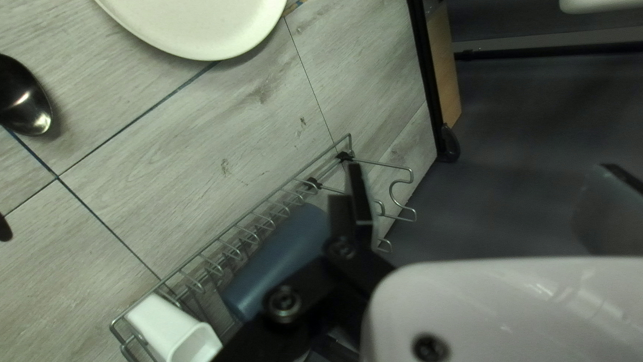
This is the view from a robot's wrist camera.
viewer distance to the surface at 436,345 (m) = 0.07
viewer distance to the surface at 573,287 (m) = 0.08
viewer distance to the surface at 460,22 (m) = 0.99
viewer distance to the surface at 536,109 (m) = 0.85
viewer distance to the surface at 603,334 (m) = 0.07
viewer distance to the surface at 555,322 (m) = 0.07
